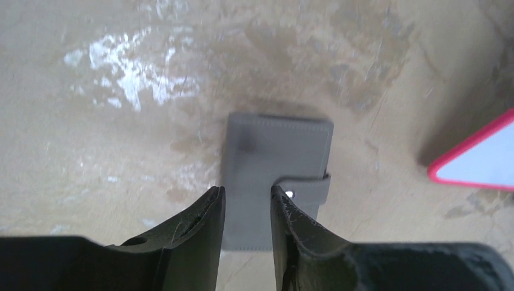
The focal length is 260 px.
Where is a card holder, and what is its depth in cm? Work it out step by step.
Position in the image: (275, 160)
Edge pixels: (220, 182), (328, 189)
Size in the image = sqrt((328 - 220)^2 + (189 - 182)^2) = 108 px
Real size: about 8.3 cm
Depth = focal length * real size / size in the image = 260 * 8.3 / 108 = 20.0 cm
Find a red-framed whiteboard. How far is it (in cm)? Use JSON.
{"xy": [479, 160], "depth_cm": 19.4}
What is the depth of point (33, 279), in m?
0.029
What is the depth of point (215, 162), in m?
0.189
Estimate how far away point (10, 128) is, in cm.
15.5
